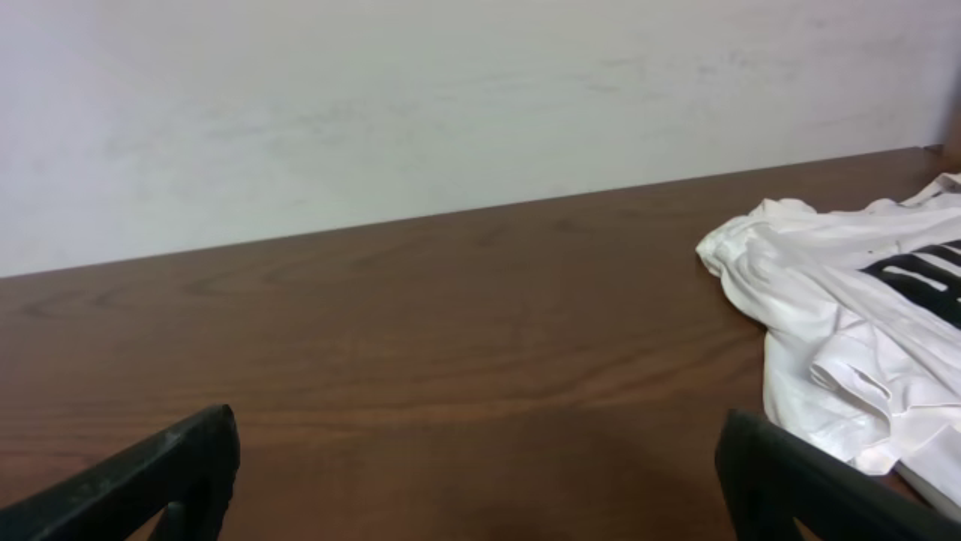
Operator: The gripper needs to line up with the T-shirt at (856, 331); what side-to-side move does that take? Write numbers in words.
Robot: Twenty-two centimetres to the right
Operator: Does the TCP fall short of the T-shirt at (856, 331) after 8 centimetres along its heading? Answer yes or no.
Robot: Yes
